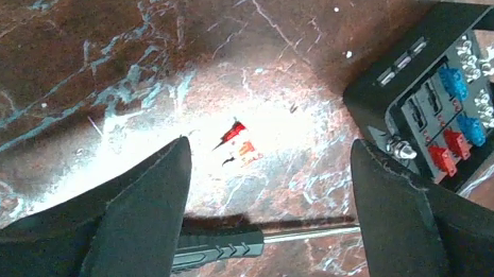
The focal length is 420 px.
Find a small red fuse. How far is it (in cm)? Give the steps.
Position in the image: (456, 140)
Edge pixels: (448, 129), (468, 159)
Apparent size = sqrt((468 - 448)^2 + (159 - 129)^2) = 36 px
Physical size: about 2.0 cm
Depth = focal length * physical size / apparent size = 420 * 2.0 / 36 = 23.3 cm
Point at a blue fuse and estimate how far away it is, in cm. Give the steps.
Position in the image: (452, 76)
Edge pixels: (448, 68), (461, 100)
Apparent size = sqrt((461 - 448)^2 + (100 - 68)^2) = 35 px
Physical size: about 1.9 cm
Depth = focal length * physical size / apparent size = 420 * 1.9 / 35 = 22.8 cm
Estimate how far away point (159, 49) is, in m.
0.167
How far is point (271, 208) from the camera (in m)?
0.215
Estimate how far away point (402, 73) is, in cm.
20.4
